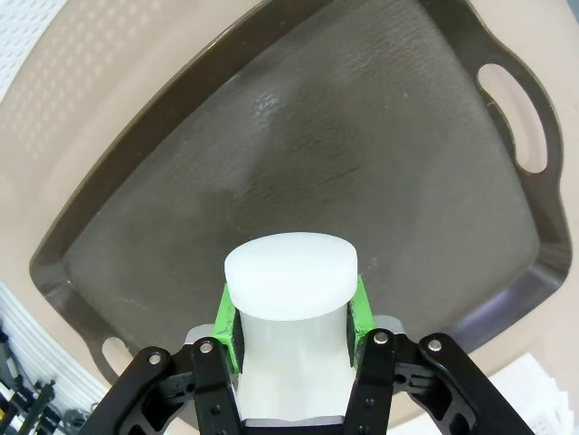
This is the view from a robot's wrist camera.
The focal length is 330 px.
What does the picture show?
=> A black gripper with green fingertips holds a white, translucent container above a dark tray with handles on a beige surface.
Camera-to-surface at [488, 38] range? I need it in cm.
=> 14.1
depth from camera for the tray at [298, 145]
I need it in cm.
=> 19.9
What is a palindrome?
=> A palindrome is a word or phrase that reads the same forwards and backwards.
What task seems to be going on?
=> Holding a white container over a tray
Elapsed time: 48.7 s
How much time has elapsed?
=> 48.7 s
Camera distance of the surface at [503, 383]? I need it in cm.
=> 28.5
